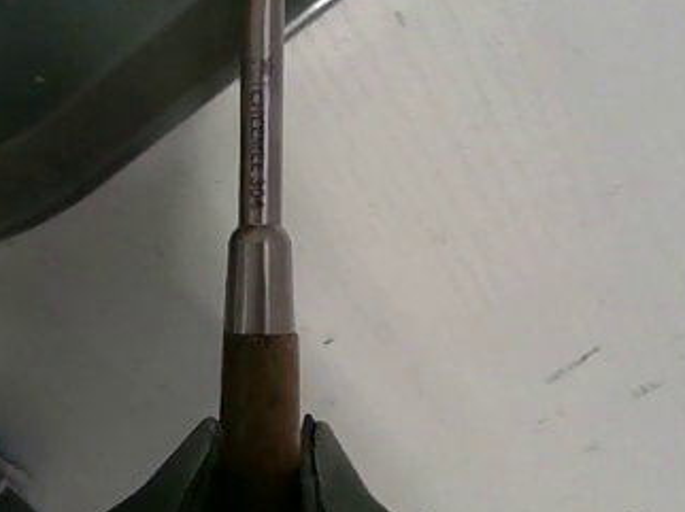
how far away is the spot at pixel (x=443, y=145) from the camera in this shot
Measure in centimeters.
approximately 17.5 centimeters
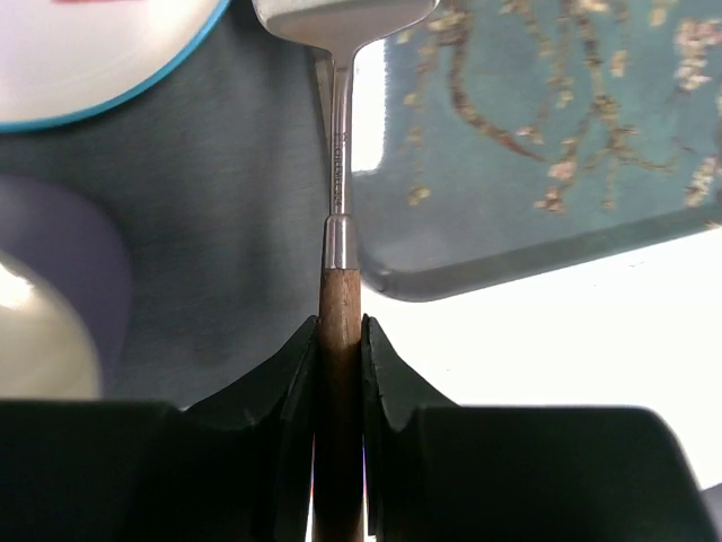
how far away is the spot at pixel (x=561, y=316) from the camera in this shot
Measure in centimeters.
approximately 29.0 centimeters
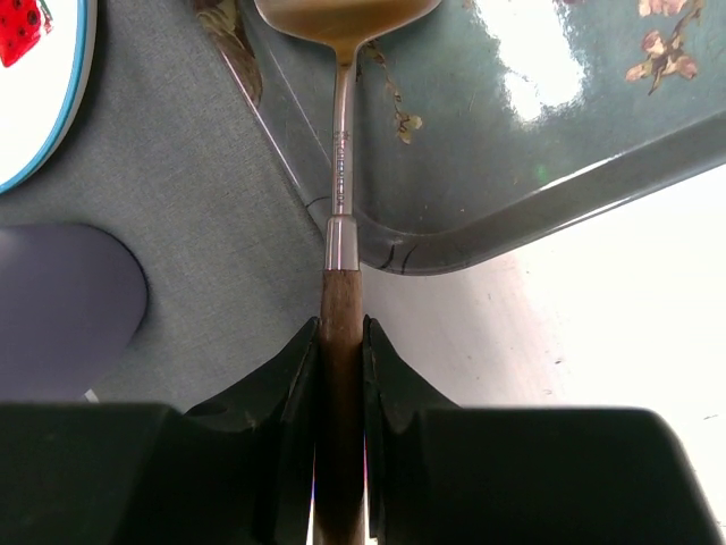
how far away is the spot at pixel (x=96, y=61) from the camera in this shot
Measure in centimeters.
approximately 17.1 centimeters
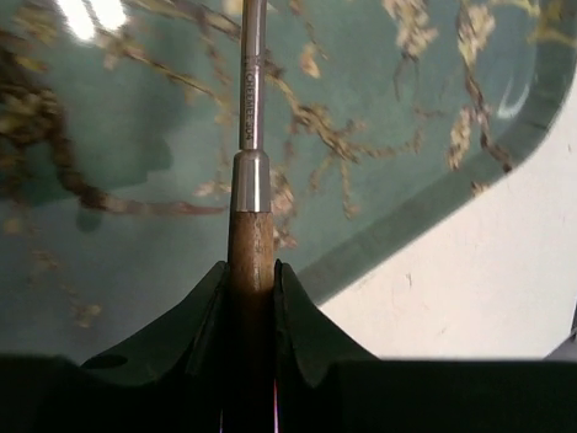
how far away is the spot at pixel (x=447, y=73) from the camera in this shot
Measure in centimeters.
approximately 22.2 centimeters
